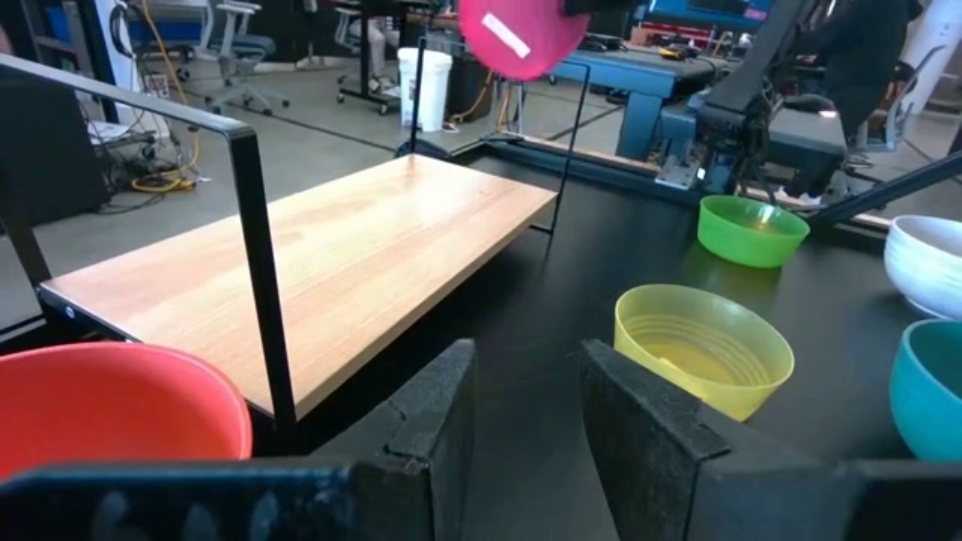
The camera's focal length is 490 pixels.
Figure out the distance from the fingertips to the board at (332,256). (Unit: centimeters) 29.4 centimeters
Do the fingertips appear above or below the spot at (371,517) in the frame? above
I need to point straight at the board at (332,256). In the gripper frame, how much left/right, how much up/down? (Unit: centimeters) left by 12.8 centimeters, down by 5.9 centimeters
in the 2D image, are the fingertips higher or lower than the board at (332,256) lower
